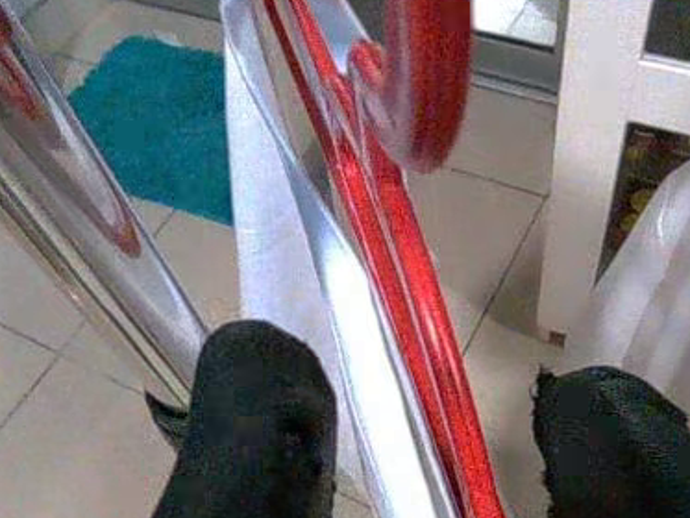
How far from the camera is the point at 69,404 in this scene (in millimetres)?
1032

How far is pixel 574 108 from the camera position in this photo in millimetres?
637

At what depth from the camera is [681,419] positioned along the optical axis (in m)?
0.083

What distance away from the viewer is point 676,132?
621 mm

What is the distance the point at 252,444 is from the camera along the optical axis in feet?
0.226

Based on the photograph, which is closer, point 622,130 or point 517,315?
point 622,130

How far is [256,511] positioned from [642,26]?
1.876 feet

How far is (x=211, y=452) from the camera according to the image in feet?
0.224

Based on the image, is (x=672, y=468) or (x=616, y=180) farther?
(x=616, y=180)

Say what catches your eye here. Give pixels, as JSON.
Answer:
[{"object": "red hanger", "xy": [411, 328]}]

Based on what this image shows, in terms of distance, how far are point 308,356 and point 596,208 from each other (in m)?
0.683

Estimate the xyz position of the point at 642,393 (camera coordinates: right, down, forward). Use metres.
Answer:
(0.034, 0.015, 0.083)

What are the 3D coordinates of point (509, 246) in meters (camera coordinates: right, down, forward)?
(0.237, -0.016, 1.056)

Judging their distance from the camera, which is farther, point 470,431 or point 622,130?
point 622,130

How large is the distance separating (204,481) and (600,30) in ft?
1.908

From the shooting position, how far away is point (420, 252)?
0.121 meters

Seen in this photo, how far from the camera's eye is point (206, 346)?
0.089 m

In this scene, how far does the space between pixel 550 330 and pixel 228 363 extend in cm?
87.9
